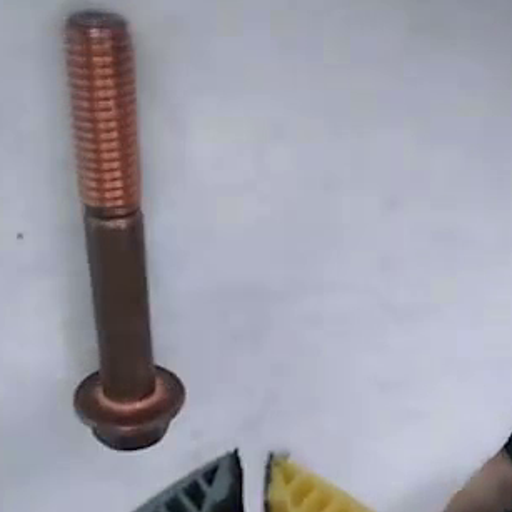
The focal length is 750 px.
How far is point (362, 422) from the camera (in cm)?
18.7
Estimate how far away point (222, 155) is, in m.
0.14
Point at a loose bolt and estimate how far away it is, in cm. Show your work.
Location: (117, 240)
Edge pixels: (118, 16), (130, 449)
Span in the image = sqrt((130 - 118)**2 + (449 - 16)**2) = 433 px
Real span ~ 8.0 cm
Distance from the camera = focal length * real span / span in the image = 750 * 8.0 / 433 = 13.9 cm
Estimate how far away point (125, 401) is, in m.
0.15
